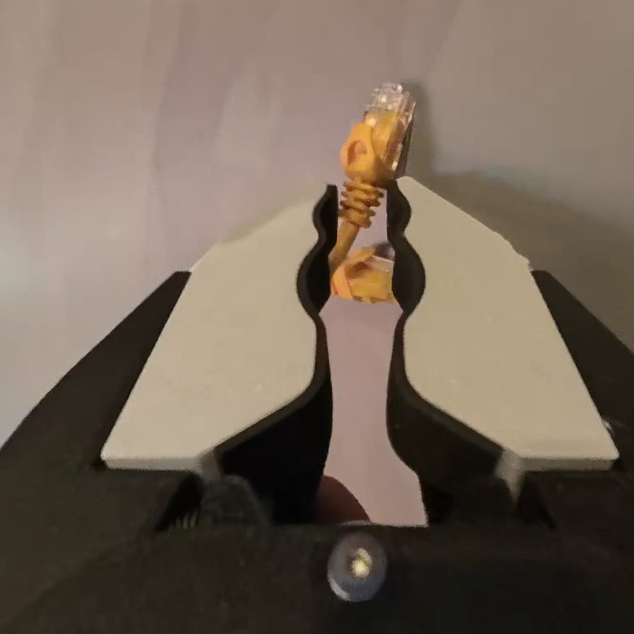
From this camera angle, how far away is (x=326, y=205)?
11.4 centimetres

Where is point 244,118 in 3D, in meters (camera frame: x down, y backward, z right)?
(-0.074, -0.171, -0.027)

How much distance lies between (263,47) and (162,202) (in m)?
0.08

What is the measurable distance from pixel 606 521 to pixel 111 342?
0.07m

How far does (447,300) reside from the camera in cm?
8.6

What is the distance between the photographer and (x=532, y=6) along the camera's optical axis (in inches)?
4.08

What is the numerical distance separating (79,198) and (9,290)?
0.11m

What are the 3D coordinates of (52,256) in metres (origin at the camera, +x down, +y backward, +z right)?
(-0.039, -0.284, -0.145)

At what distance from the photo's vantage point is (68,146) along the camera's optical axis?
247mm

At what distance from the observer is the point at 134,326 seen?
0.09m

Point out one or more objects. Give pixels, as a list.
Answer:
- limp orange cord [364,197]

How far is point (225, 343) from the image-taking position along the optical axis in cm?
8.2

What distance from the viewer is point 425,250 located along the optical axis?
0.316ft

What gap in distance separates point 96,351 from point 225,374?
22 mm

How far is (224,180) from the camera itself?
0.19m
